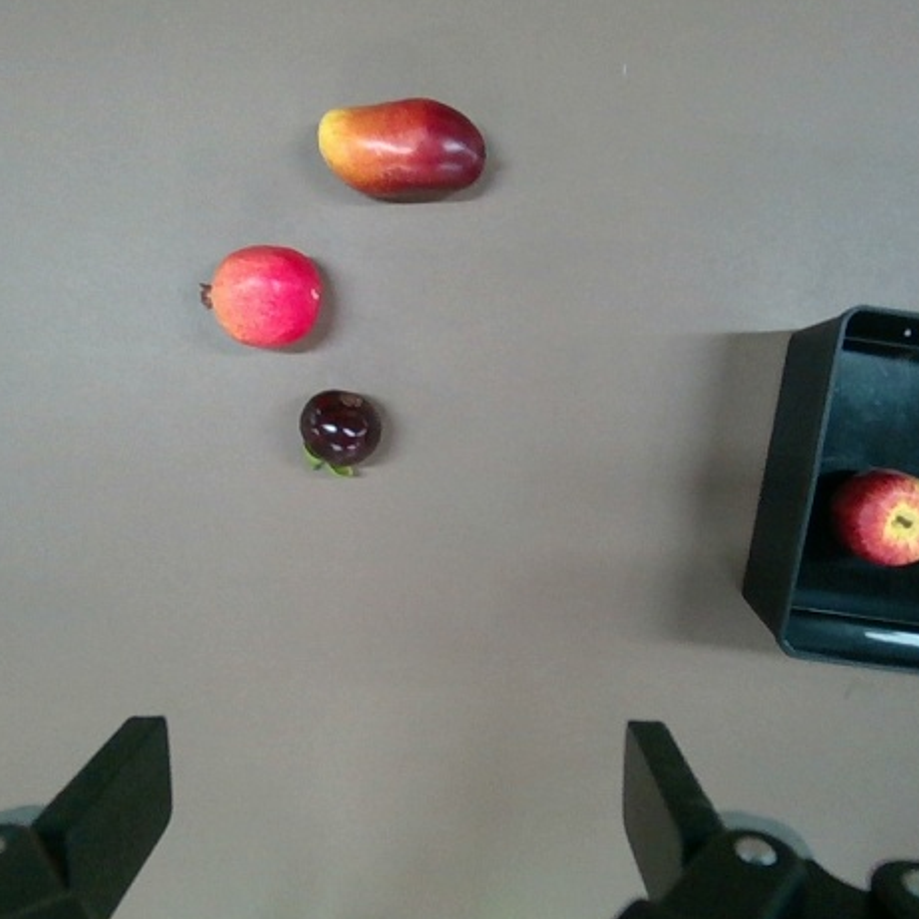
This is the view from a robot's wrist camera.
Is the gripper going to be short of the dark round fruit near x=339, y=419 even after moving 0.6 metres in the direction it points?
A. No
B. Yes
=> A. No
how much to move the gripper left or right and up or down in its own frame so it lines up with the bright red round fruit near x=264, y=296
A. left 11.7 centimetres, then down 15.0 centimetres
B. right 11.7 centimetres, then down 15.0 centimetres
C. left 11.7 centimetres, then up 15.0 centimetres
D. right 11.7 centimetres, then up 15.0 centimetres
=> C. left 11.7 centimetres, then up 15.0 centimetres
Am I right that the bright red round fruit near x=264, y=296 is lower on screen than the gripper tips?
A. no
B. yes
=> A. no
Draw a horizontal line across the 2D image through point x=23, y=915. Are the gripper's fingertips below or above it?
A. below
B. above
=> B. above
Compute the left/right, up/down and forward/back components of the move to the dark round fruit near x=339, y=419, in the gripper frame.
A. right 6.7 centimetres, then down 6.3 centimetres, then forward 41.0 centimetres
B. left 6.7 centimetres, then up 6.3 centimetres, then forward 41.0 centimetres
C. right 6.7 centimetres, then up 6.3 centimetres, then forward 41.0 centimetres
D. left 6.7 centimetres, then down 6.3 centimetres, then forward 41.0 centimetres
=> B. left 6.7 centimetres, then up 6.3 centimetres, then forward 41.0 centimetres
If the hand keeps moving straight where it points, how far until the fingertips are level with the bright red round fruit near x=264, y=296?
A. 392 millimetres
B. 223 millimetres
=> A. 392 millimetres
